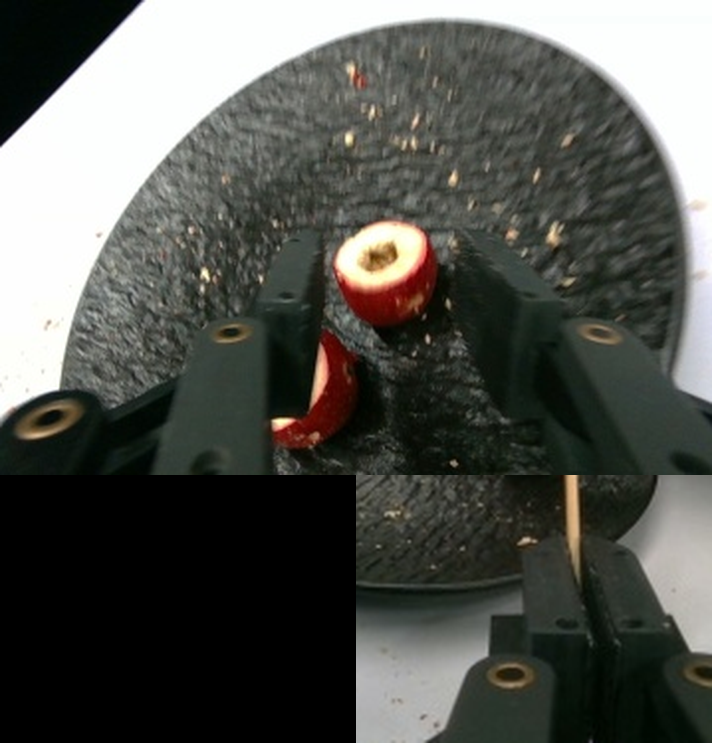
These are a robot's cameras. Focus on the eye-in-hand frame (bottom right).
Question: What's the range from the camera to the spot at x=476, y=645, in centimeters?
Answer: 19.4

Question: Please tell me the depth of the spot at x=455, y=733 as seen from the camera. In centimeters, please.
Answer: 6.2

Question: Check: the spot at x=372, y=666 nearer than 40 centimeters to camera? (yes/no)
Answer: Yes.

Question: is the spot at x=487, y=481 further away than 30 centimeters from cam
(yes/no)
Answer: No.

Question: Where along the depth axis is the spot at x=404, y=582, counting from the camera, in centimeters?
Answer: 17.9

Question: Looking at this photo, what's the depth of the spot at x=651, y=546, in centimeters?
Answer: 24.1

